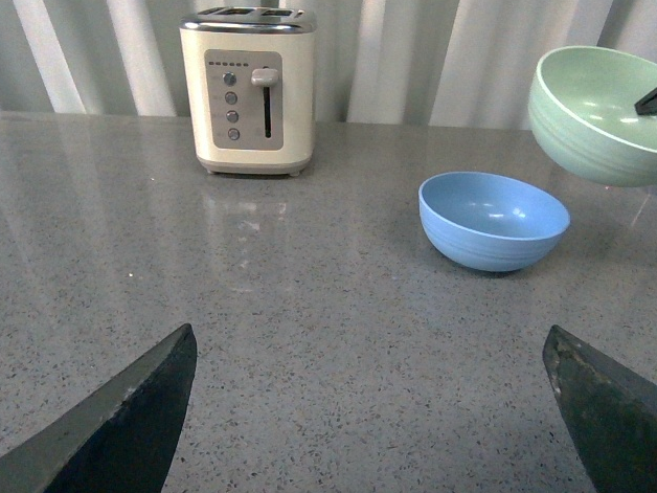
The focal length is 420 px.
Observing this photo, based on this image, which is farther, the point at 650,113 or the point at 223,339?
the point at 650,113

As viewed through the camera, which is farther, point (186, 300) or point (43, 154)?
point (43, 154)

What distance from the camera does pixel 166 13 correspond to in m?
0.69

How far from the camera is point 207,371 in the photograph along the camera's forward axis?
0.28 metres

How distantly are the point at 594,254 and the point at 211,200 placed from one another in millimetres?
416

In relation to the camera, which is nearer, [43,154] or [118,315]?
[118,315]

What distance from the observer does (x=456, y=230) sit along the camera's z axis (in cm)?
34.5

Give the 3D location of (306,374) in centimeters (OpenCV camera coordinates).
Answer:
(-1.5, 8.5, 27.7)

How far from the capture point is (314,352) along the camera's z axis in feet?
0.96

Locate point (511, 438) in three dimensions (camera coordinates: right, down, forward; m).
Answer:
(0.107, 0.113, 0.242)

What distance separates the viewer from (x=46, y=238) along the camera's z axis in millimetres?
409

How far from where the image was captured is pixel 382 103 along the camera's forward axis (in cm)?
76.3

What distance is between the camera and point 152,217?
1.486ft

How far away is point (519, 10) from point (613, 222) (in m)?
0.42

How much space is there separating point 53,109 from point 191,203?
1.632 ft

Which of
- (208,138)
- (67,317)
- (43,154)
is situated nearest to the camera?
(67,317)

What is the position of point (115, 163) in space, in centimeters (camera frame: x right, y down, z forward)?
(-29.7, -11.5, 58.0)

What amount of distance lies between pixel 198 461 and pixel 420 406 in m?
0.13

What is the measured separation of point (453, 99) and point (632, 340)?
560 mm

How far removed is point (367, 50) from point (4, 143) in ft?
1.95

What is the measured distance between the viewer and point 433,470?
0.735ft

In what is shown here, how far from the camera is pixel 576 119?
300 mm

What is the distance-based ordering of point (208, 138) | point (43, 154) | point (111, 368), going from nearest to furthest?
point (111, 368)
point (208, 138)
point (43, 154)
